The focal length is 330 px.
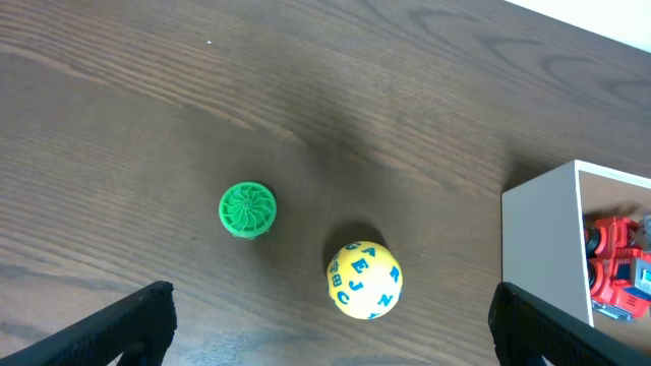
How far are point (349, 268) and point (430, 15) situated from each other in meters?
0.394

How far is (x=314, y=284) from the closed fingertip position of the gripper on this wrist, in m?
0.229

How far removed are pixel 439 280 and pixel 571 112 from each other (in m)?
0.322

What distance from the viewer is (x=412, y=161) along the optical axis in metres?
0.383

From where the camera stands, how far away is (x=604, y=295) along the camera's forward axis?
329 millimetres

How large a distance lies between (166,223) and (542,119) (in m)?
0.478

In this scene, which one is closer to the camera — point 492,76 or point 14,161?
point 14,161

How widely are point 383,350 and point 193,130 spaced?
0.290 m

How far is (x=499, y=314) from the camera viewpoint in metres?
0.086

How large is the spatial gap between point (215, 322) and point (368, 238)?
164mm

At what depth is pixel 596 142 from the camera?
0.446 m

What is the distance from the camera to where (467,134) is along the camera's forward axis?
41.0cm

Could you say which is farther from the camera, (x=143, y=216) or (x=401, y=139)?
(x=401, y=139)

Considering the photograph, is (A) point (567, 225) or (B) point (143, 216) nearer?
(A) point (567, 225)

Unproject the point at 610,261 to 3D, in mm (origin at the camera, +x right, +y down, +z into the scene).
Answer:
(287, 79, 332)

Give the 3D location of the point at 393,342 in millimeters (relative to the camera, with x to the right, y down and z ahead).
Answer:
(61, 150, 311)

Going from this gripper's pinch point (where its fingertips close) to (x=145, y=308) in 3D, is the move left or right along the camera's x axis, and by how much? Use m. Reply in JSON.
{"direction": "left", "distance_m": 0.046}

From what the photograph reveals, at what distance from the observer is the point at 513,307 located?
0.080 m

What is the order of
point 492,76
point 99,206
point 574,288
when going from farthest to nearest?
1. point 492,76
2. point 99,206
3. point 574,288

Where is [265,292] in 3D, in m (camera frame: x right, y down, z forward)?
(-0.058, 0.100, 0.305)

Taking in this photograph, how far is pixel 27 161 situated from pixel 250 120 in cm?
21.0

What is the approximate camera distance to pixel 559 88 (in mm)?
469

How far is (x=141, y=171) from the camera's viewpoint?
12.71 inches

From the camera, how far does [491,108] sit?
0.433 m

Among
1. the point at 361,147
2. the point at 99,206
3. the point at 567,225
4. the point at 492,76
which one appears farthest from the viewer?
the point at 492,76

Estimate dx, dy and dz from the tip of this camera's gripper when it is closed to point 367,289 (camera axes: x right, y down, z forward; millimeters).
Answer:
(32, 50, 166)

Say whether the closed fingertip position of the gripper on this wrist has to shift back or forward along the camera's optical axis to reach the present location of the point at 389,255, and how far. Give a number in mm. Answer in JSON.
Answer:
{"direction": "forward", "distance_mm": 186}
